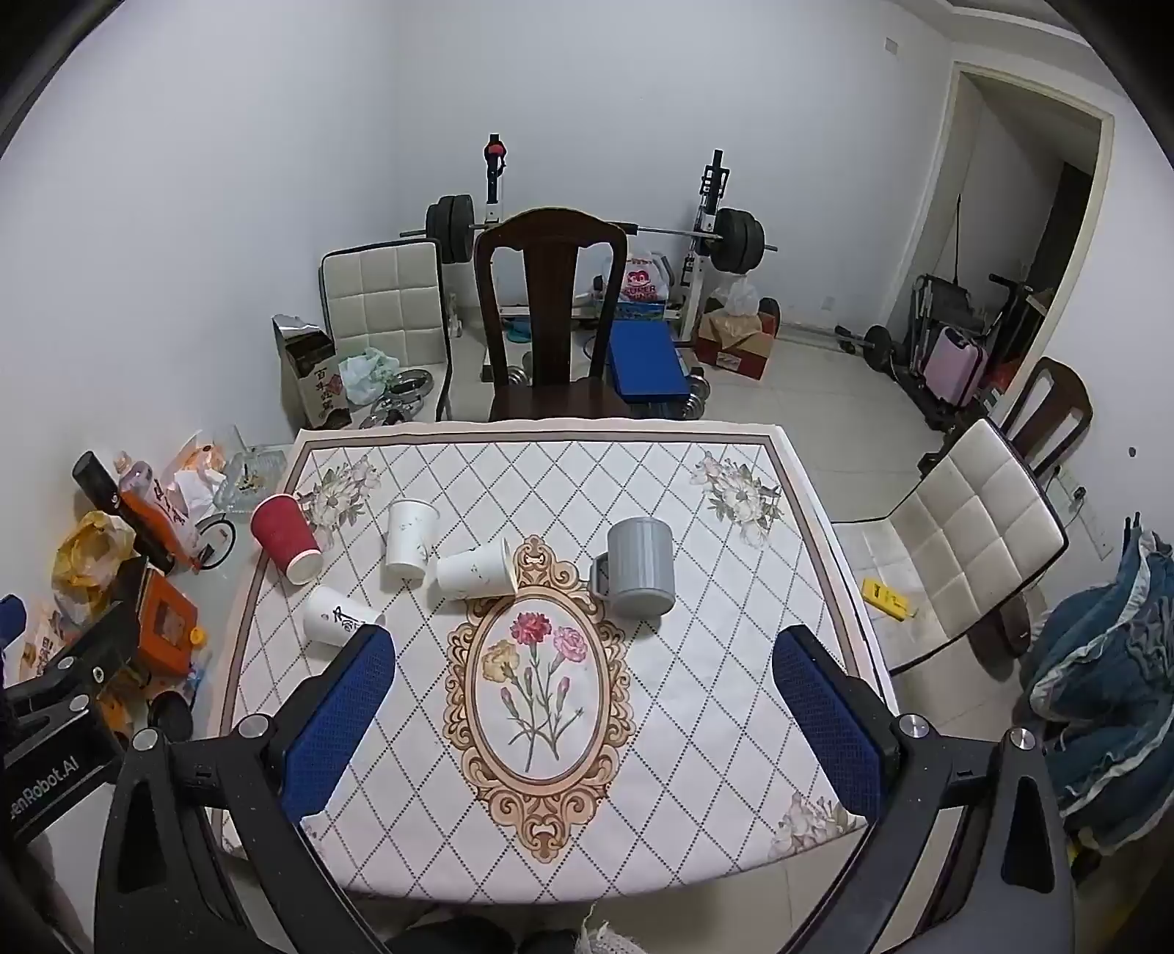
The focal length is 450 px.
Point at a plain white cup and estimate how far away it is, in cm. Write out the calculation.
Pixel: (413, 521)
Opposite edges: (406, 579), (416, 499)
Span in pixels = √((416 − 406)² + (579 − 499)²) = 81 px
True span ≈ 10.3 cm
Depth = focal length × true span ÷ span in pixels = 450 × 10.3 ÷ 81 = 57.2 cm
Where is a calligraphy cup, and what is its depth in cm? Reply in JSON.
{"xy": [332, 617], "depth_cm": 45.3}
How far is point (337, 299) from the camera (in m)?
1.188
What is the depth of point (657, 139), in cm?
163.5
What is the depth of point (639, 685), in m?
0.493
